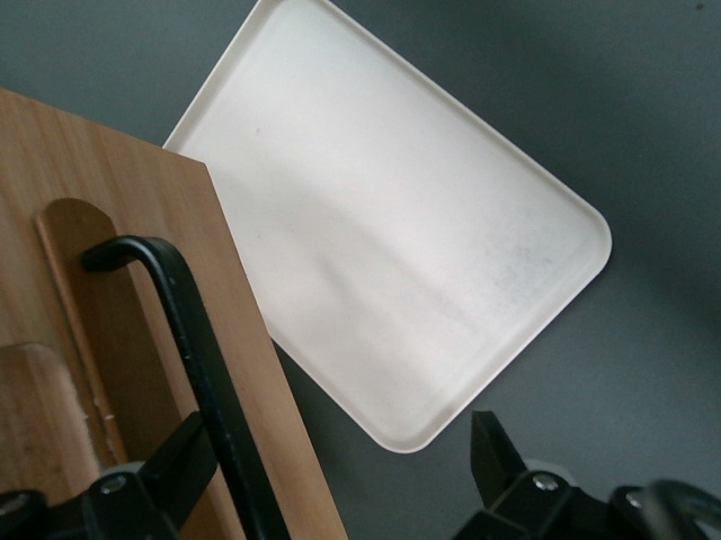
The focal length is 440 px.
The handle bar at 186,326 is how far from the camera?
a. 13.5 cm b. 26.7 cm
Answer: a.
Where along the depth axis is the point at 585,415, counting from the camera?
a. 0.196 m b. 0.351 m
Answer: b.
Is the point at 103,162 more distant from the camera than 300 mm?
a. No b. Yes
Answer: a.
